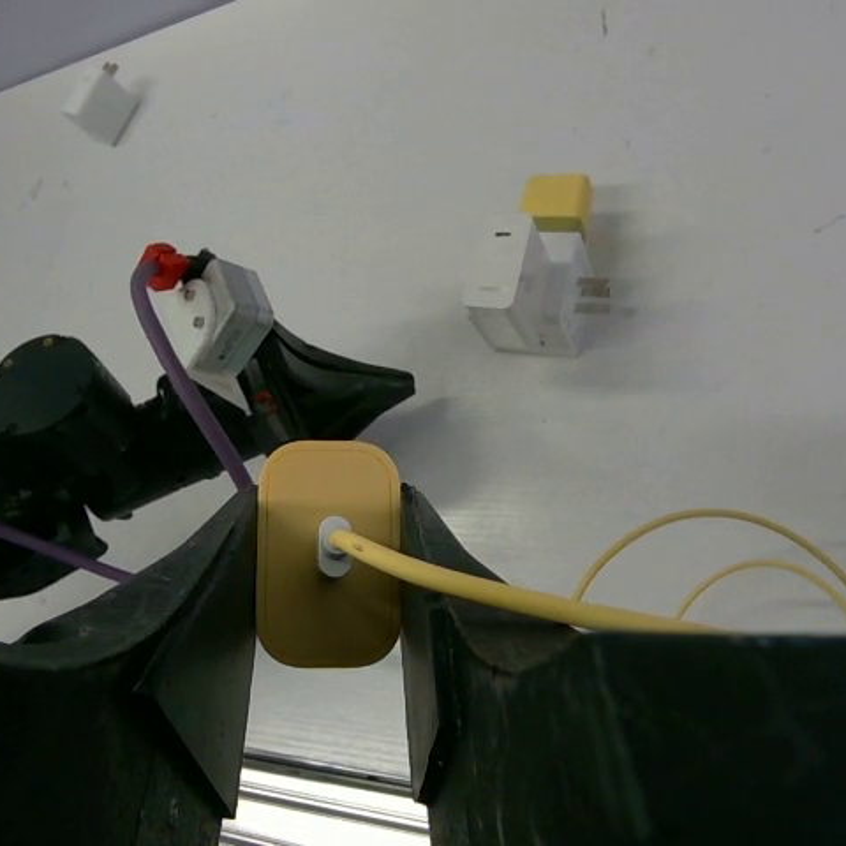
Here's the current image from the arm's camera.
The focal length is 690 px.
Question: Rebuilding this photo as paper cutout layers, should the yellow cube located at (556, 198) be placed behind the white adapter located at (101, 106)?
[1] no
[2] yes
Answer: 1

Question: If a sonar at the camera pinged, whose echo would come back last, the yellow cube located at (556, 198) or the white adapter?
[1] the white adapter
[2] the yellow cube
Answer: 1

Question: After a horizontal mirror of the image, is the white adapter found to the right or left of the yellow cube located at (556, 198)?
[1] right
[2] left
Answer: 1

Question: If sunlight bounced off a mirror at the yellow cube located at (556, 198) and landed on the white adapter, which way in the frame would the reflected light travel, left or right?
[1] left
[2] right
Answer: 1

